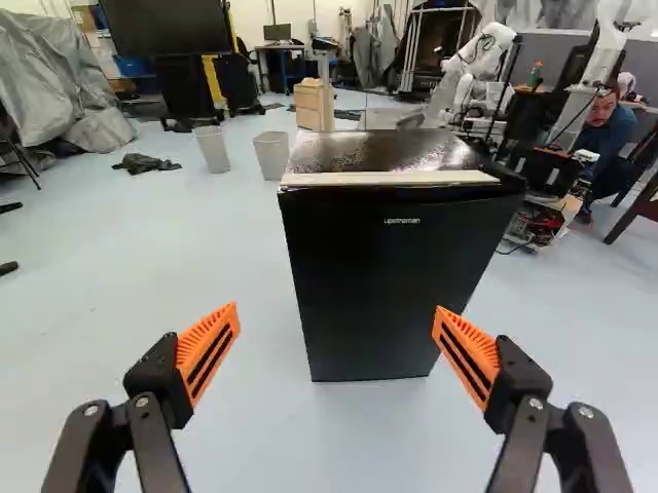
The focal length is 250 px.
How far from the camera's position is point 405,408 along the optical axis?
89.4 centimetres

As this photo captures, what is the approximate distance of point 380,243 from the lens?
52.6 centimetres

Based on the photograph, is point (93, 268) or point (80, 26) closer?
point (93, 268)

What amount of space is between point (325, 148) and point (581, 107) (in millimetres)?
1547

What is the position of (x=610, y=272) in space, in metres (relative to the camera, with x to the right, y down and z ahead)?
(1.618, 0.098, 1.423)

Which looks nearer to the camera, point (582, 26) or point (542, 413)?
point (542, 413)

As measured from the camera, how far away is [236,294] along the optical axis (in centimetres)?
131.6

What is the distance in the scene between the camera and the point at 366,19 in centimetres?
718.4

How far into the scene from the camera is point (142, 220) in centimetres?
188.5

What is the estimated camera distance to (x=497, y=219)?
49.5 centimetres

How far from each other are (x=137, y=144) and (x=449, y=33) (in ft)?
17.736

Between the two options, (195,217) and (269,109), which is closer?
(195,217)

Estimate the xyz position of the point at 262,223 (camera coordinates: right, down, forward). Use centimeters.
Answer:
(-57.7, -24.8, 184.4)

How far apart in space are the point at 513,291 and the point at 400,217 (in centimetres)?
120.3

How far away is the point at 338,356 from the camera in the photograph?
32.91 inches

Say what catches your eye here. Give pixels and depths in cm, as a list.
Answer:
- pale blue floor (186, 257): 155.4 cm
- black box-shaped fridge (369, 151): 62.0 cm

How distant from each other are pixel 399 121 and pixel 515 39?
202.0cm

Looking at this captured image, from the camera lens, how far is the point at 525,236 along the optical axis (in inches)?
59.12
